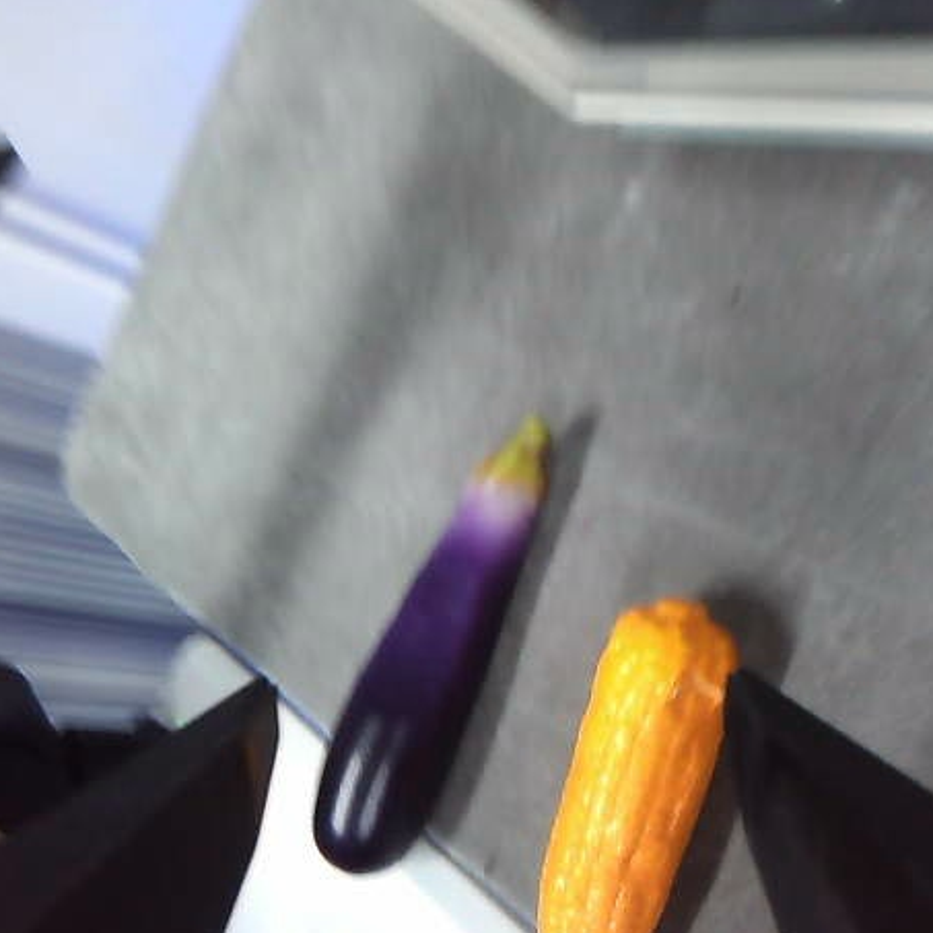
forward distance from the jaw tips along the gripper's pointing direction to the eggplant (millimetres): 218
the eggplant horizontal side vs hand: left
